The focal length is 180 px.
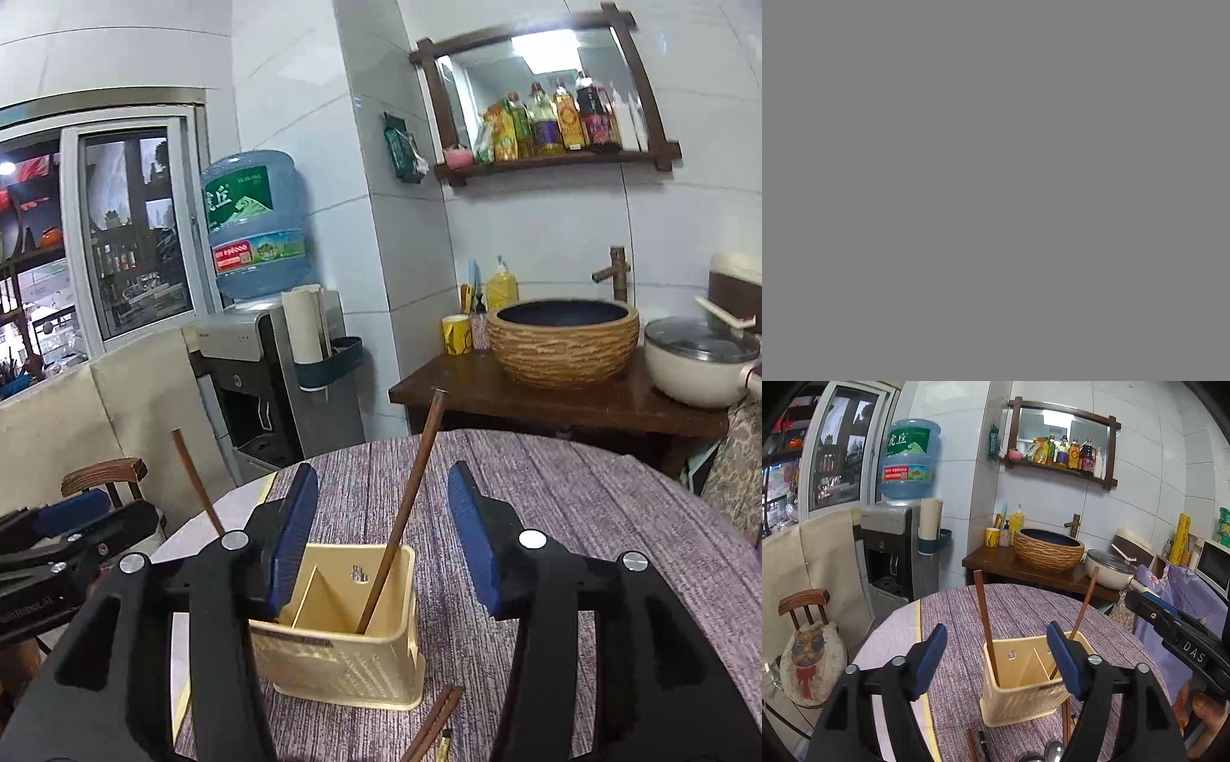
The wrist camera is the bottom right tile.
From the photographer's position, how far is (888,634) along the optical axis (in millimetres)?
352

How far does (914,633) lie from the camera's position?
1.223 feet

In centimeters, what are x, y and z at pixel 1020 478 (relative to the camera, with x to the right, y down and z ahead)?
(15.5, -64.8, 103.7)

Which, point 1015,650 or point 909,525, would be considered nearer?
point 1015,650

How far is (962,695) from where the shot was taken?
26.6 cm

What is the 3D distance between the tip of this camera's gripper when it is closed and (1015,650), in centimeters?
11.0

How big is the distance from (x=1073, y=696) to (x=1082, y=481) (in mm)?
1153

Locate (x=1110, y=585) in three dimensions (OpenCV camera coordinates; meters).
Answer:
(0.531, 0.035, 0.719)

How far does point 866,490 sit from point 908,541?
436mm

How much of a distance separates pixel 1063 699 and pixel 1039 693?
9.6 cm

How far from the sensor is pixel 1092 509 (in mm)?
991

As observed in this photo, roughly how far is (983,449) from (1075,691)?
95.6cm

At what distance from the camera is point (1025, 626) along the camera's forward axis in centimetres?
46.6

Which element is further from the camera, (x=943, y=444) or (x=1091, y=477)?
(x=1091, y=477)

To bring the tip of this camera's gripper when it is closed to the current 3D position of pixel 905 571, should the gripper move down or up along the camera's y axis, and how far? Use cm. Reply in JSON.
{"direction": "up", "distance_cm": 6.5}

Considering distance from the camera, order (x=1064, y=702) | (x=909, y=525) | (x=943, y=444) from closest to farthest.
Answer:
(x=1064, y=702), (x=909, y=525), (x=943, y=444)

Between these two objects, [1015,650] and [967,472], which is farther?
[967,472]

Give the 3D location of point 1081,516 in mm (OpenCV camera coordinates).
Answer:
(552, -402, 1031)

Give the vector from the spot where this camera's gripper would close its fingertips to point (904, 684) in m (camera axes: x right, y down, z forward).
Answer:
(-0.037, 0.008, -0.074)

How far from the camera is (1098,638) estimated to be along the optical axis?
438mm

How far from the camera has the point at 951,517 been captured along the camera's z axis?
844 millimetres

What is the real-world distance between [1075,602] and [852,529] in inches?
40.73

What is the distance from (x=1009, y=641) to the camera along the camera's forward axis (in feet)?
0.694

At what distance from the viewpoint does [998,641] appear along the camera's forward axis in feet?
0.679

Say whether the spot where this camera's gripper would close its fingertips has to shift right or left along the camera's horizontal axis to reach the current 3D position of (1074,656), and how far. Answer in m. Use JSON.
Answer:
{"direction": "right", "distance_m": 0.039}

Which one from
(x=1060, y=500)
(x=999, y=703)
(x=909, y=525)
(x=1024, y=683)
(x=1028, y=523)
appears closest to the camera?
(x=999, y=703)

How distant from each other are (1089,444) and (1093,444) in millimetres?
121
